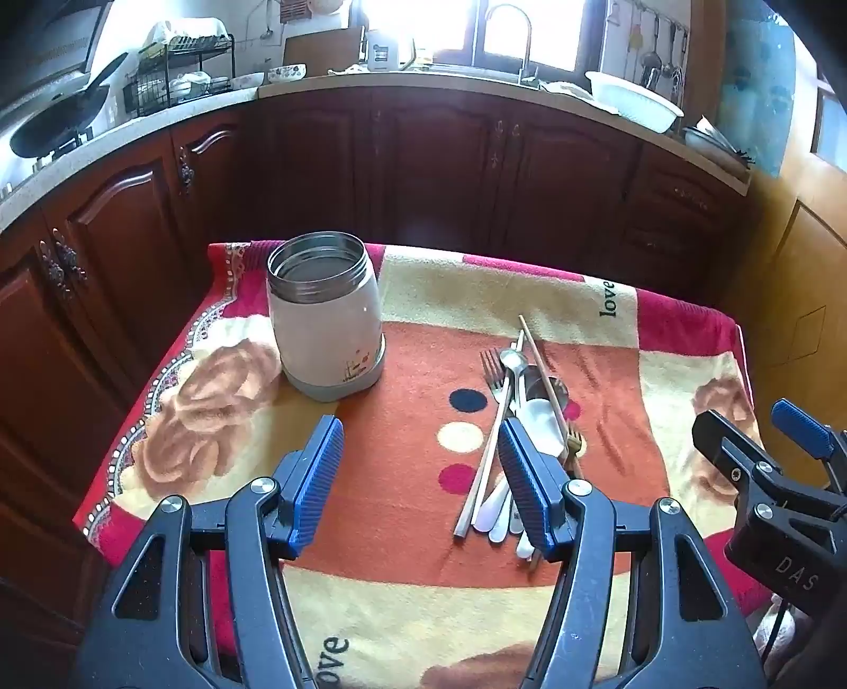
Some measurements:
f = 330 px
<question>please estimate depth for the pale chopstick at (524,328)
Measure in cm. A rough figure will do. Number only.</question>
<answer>37</answer>
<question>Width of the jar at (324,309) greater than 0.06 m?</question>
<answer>yep</answer>
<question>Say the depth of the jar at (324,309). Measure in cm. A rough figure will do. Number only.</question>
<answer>23</answer>
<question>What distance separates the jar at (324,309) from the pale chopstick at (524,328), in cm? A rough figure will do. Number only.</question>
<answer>23</answer>
